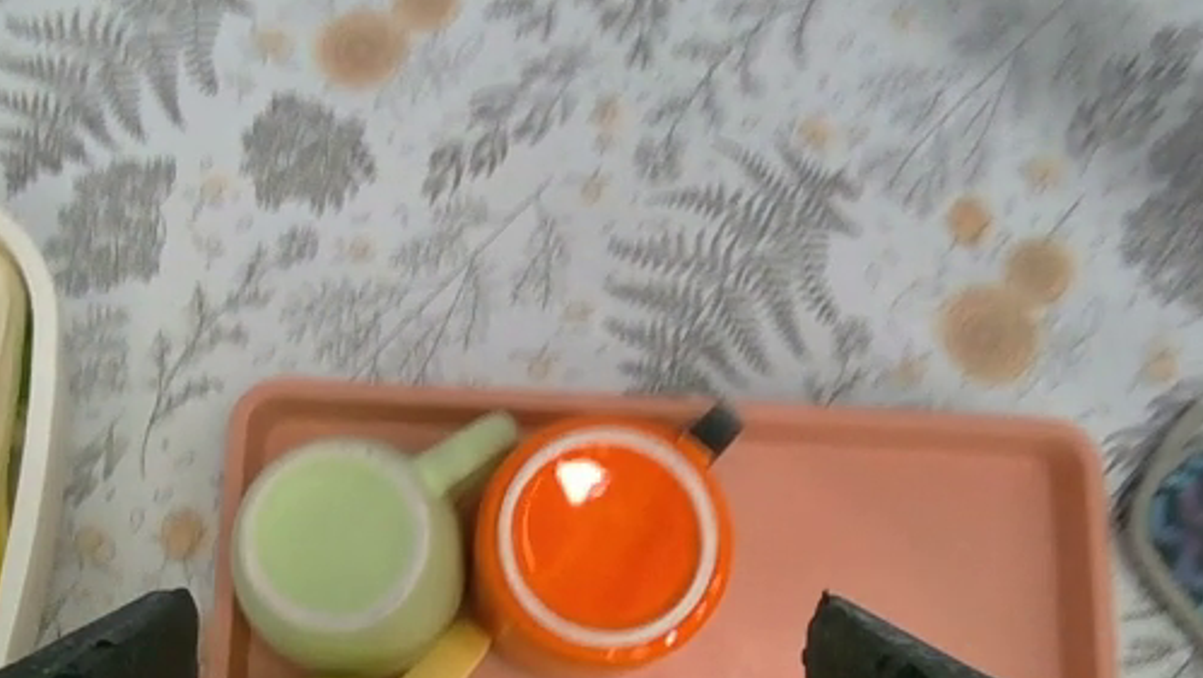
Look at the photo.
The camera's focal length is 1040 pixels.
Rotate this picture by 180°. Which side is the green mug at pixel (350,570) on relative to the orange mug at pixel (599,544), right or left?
right
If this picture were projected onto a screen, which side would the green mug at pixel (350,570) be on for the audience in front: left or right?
left
